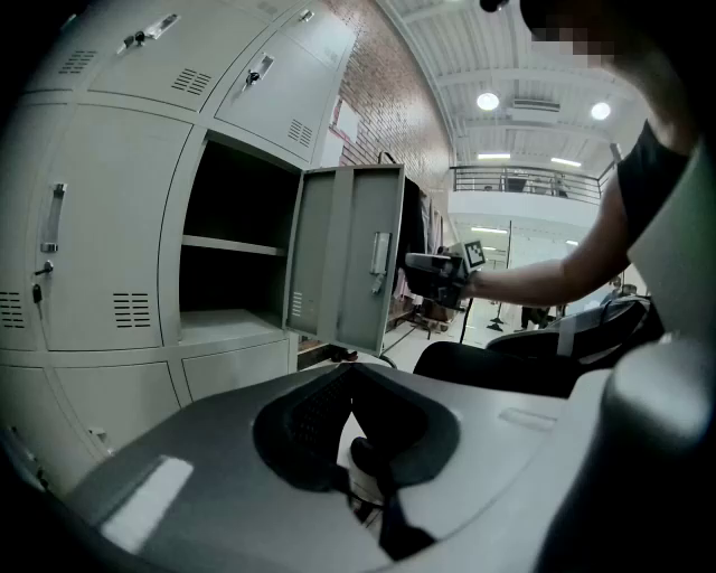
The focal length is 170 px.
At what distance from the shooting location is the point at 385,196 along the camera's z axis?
1.154ft

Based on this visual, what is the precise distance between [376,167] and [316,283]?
31.0 centimetres

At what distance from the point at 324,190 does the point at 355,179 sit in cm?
8.0

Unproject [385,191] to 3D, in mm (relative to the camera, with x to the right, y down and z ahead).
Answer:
(59, -210, 351)

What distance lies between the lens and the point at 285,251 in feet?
1.429

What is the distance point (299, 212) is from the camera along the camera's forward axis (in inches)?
16.14

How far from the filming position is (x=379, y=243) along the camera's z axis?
1.162ft

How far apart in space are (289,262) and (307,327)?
0.174 m

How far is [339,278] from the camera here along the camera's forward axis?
1.257 feet

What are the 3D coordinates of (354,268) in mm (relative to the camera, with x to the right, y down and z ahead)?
(-11, -38, 380)

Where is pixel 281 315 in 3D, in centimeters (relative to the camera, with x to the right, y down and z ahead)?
(-23.9, 9.3, 48.9)

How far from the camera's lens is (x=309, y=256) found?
0.405 meters

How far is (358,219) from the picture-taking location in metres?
0.371

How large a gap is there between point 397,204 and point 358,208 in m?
0.090

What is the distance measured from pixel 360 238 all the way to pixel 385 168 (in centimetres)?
17.6

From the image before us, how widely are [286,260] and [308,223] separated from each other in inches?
4.98

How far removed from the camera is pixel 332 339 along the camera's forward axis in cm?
39.6

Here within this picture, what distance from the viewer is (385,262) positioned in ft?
1.161
